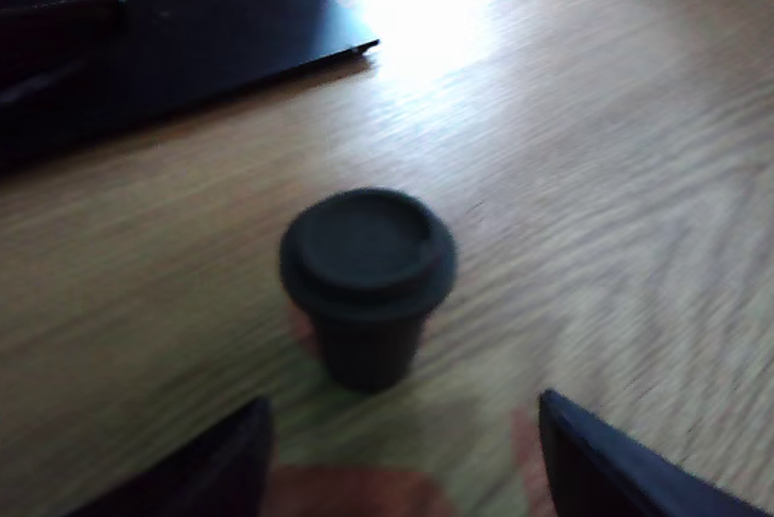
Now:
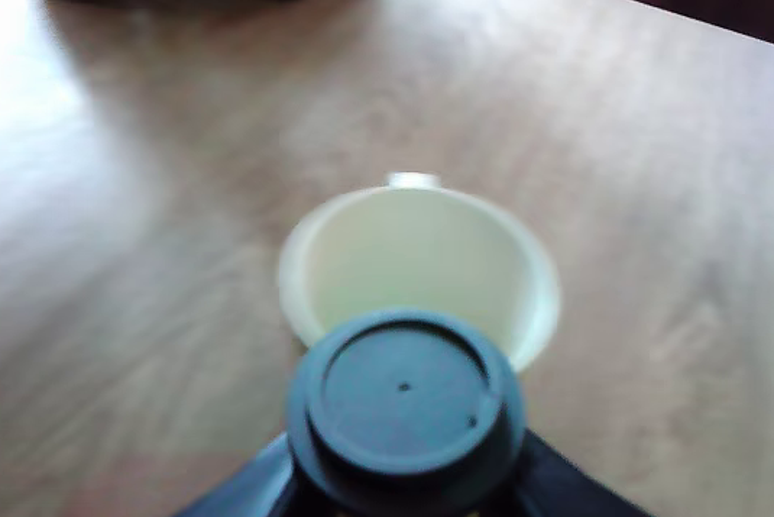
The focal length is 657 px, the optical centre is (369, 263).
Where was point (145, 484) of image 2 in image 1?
[749, 313]
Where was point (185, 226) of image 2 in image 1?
[734, 71]
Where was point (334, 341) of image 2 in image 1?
moved
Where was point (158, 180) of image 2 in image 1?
[689, 25]
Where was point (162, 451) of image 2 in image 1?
[764, 284]
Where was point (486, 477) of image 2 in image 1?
on the gripper
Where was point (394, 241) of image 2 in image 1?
out of view
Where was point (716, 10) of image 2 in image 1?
out of view
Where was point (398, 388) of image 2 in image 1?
moved
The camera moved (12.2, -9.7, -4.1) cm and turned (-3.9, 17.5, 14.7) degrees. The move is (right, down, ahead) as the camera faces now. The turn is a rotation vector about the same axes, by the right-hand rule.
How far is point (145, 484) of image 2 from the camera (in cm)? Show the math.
Same point in image 1: (749, 313)
Lens distortion: small
Corrected for the turn = (749, 313) rotated by (3.9, -17.5, -14.7) degrees = (512, 202)
Parallax in x = 512 - 145 = 367 px
Pixels from centre = 512 - 369 = 143 px
Depth = (focal length × move right - pixels from centre × move ahead) / parallax = (657 × 12.2 - 143 × (-4.1)) / 367 = (8015.4 - (-586.3)) / 367 = 8601.7 / 367 = 23.4 cm
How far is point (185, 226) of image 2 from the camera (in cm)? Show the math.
Same point in image 1: (734, 71)
Lens distortion: small
Corrected for the turn = (734, 71) rotated by (3.9, -17.5, -14.7) degrees = (452, -13)
Parallax in x = 452 - 185 = 267 px
Pixels from centre = 452 - 369 = 83 px
Depth = (focal length × move right - pixels from centre × move ahead) / parallax = (657 × 12.2 - 83 × (-4.1)) / 267 = (8015.4 - (-340.3)) / 267 = 8355.7 / 267 = 31.3 cm
